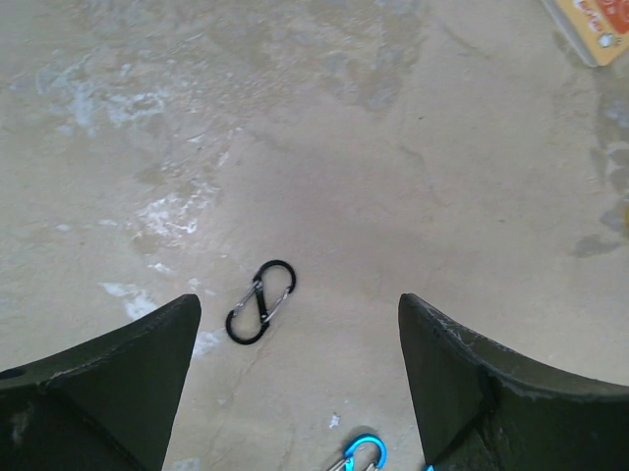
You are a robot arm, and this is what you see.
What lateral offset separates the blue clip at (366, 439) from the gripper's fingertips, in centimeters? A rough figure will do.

Right by 3 cm

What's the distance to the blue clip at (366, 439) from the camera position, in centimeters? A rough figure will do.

21 cm

